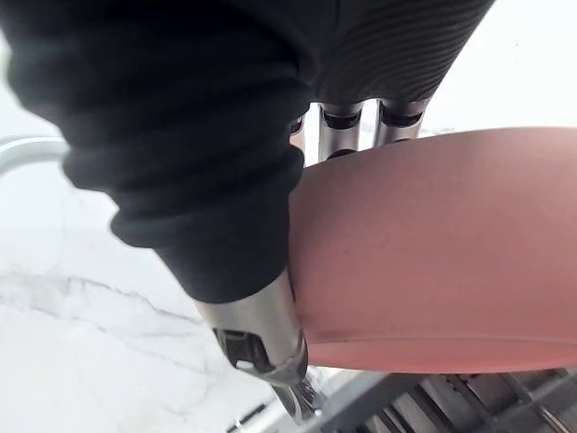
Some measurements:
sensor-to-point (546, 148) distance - 6.8 centimetres
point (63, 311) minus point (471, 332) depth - 31.2 centimetres
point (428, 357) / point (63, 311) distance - 45.7 centimetres
